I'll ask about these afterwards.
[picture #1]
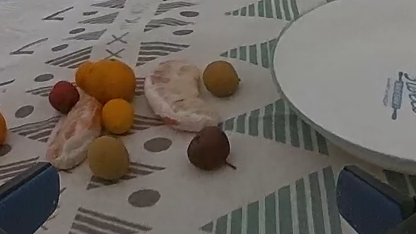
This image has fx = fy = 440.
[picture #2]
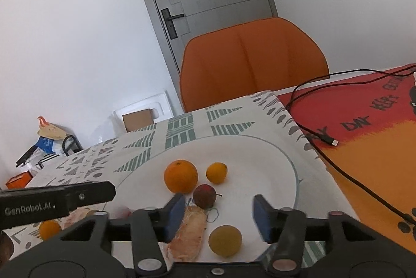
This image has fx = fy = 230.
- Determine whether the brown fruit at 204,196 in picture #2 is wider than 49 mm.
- no
